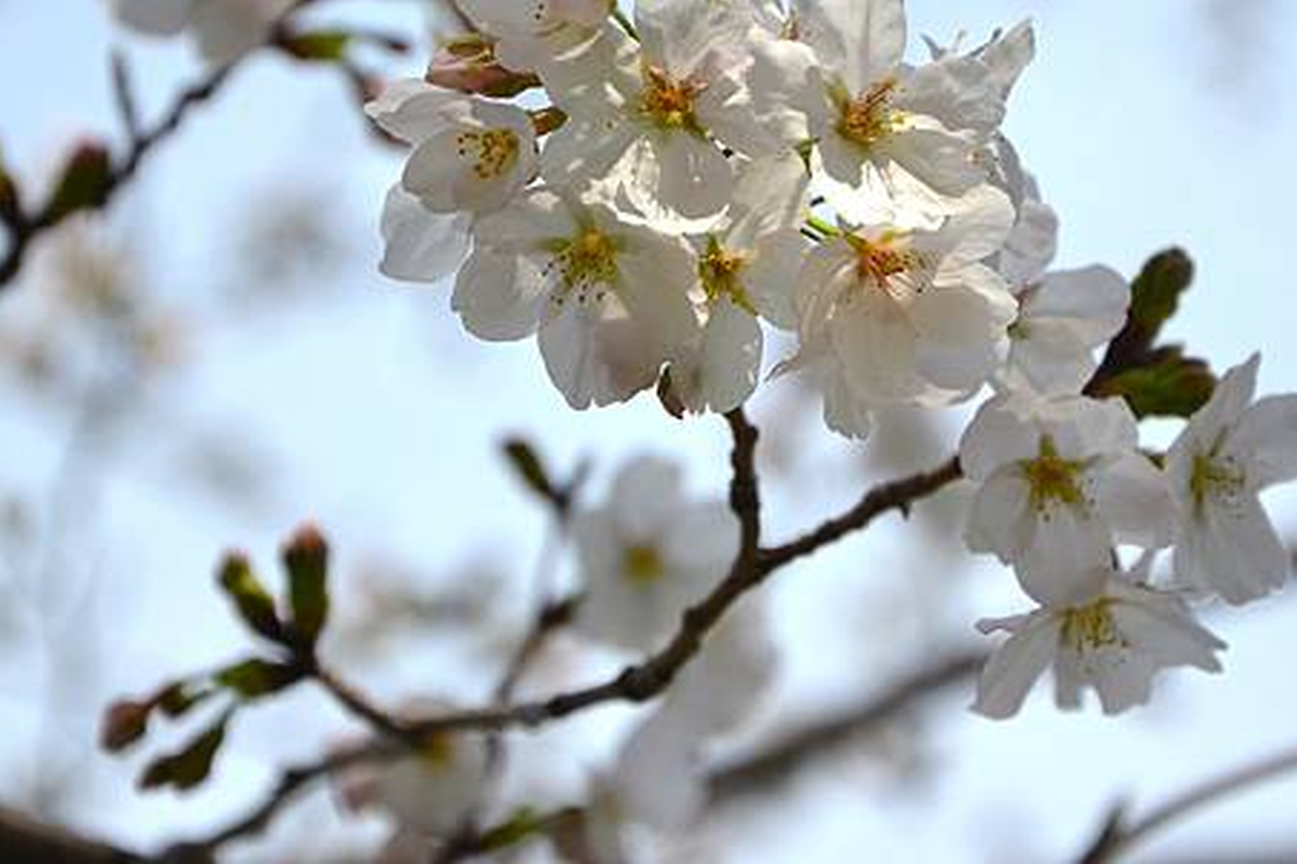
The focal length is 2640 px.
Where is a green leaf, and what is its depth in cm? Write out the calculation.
Pixel: (1146, 317)
Edge pixels: (1103, 394), (1180, 251)
Span in the image = sqrt((1180 - 1103)^2 + (394 - 251)^2) = 162 px
Real span ≈ 2.4 cm
Distance from the camera = focal length * real span / span in the image = 2640 * 2.4 / 162 = 39.1 cm
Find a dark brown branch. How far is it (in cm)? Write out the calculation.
Pixel: (626, 675)
Edge pixels: (162, 859), (954, 463)
Span in the image = sqrt((954 - 162)^2 + (859 - 463)^2) = 885 px
Real span ≈ 13.2 cm
Distance from the camera = focal length * real span / span in the image = 2640 * 13.2 / 885 = 39.4 cm
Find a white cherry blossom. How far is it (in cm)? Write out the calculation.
Pixel: (888, 101)
Edge pixels: (758, 44), (988, 167)
Span in the image = sqrt((988 - 758)^2 + (167 - 44)^2) = 261 px
Real span ≈ 3.3 cm
Distance from the camera = focal length * real span / span in the image = 2640 * 3.3 / 261 = 33.4 cm
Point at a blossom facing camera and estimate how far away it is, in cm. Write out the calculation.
Pixel: (1094, 647)
Edge pixels: (982, 673), (1206, 630)
Span in the image = sqrt((1206 - 982)^2 + (673 - 630)^2) = 228 px
Real span ≈ 3.1 cm
Distance from the camera = focal length * real span / span in the image = 2640 * 3.1 / 228 = 35.9 cm
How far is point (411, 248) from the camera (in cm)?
35.6
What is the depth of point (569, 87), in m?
0.333
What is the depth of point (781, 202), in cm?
32.7
